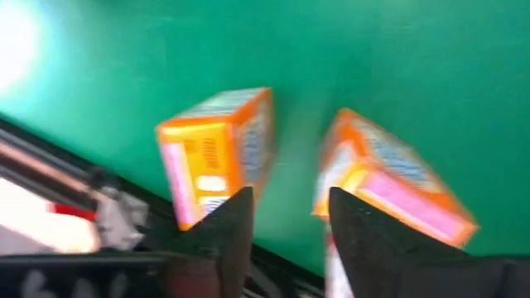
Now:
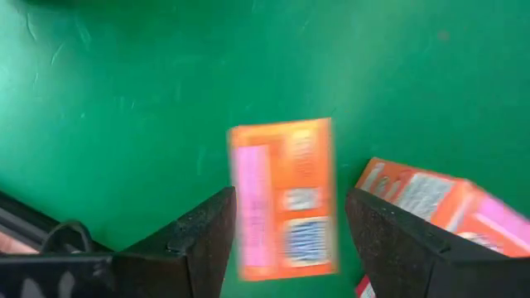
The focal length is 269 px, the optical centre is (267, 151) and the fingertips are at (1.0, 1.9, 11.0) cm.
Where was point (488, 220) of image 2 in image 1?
[373, 194]
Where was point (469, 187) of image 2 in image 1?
[363, 166]
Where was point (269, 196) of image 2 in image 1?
[189, 179]
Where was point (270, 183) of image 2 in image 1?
[188, 170]
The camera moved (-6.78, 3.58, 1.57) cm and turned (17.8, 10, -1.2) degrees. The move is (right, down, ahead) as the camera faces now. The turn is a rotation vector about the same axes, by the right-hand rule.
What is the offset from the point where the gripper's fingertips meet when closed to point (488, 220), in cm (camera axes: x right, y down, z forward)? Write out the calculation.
In image 1: (373, 194)
Lens distortion: small
With the camera's turn undone = (373, 194) rotated by (-17.8, -10, 1.2) degrees = (328, 284)
Disparity in x = 328 - 488 = -160 px
Pixels from centre = 328 - 267 = 61 px
Depth = (focal length * move right - pixels from centre * move ahead) / disparity = (269 * (-6.78) - 61 * 1.57) / (-160) = (-1823.82 - 95.77) / (-160) = -1919.59 / (-160) = 12.0 cm
Right of the camera = (x - centre x) * depth / focal length = (488 - 267) * 12.0 / 269 = 9.9 cm
Down from the camera = (y - centre y) * depth / focal length = (220 - 151) * 12.0 / 269 = 3.1 cm
Offset = (right, down, depth) - fingertips = (9.9, 3.1, 12.0) - (1.0, 1.9, 11.0) = (8.9, 1.2, 1.0) cm
Is that point where the fingertips would close? no
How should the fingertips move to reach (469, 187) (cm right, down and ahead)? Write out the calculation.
In image 1: (363, 166)
Lens distortion: small
With the camera's turn undone = (363, 166) rotated by (-17.8, -10, 1.2) degrees = (316, 253)
Disparity in x = 316 - 469 = -153 px
Pixels from centre = 316 - 267 = 49 px
Depth = (focal length * move right - pixels from centre * move ahead) / disparity = (269 * (-6.78) - 49 * 1.57) / (-153) = (-1823.82 - 76.93) / (-153) = -1900.75 / (-153) = 12.4 cm
Right of the camera ~ 9.5 cm
Down from the camera ~ 1.7 cm
Offset = (right, down, depth) - fingertips = (9.5, 1.7, 12.4) - (1.0, 1.9, 11.0) = (8.5, -0.2, 1.4) cm
Is that point where the fingertips would close? no
